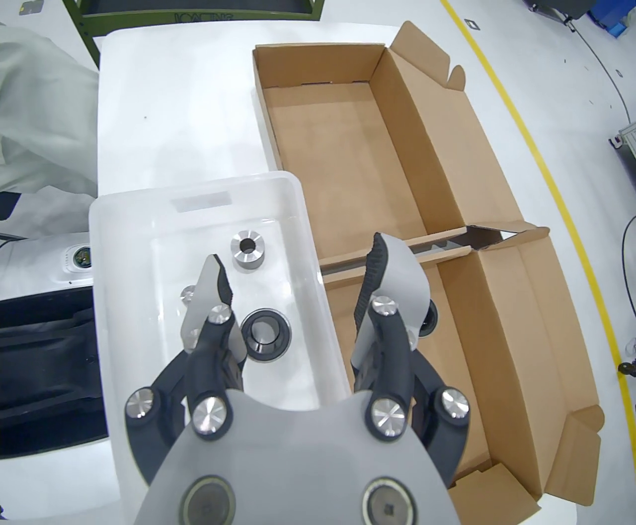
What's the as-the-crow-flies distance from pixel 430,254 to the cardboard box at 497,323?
4.8 inches
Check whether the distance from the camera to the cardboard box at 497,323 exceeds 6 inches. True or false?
true
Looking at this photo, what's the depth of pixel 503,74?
63.1 inches
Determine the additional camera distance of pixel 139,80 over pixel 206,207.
3.2 inches
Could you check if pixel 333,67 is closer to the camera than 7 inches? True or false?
false
